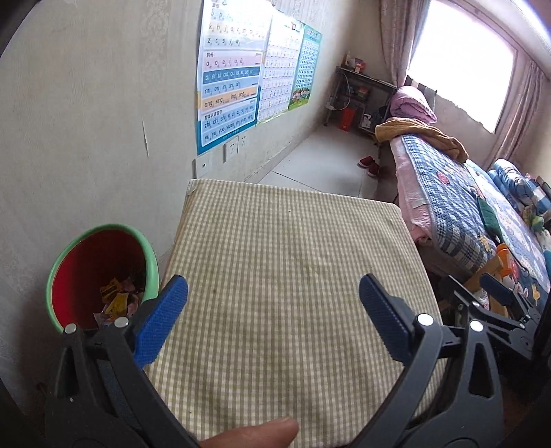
Which one is more distant from the lens: the point at (151, 304) or the point at (290, 81)?
The point at (290, 81).
How far does the point at (298, 196) lie from the point of view of this shot?
0.507 meters.
Which is the far one, the point at (310, 176) or the point at (344, 59)?
The point at (344, 59).
What distance separates the point at (304, 357) from the camera?
0.254 meters.
Depth to the point at (249, 341), please.
0.263 meters.
need distance the point at (298, 196) to the point at (310, 176)
0.960 meters.
In three-dimensional space, how far apart are the point at (151, 304) and the point at (249, 341)?
0.233 meters.
